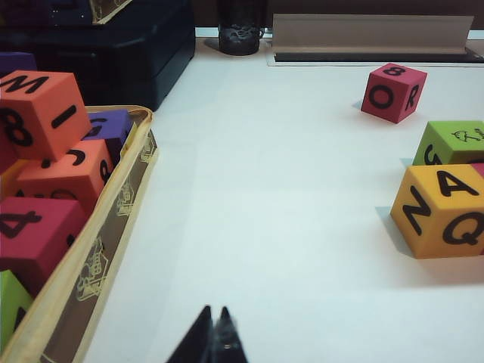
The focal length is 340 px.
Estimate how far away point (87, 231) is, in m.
0.212
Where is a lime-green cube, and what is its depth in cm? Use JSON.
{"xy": [449, 141], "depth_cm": 29.6}
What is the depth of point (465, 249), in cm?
25.5
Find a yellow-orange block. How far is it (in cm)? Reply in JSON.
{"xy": [437, 209], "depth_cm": 23.0}
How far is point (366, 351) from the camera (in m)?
0.204
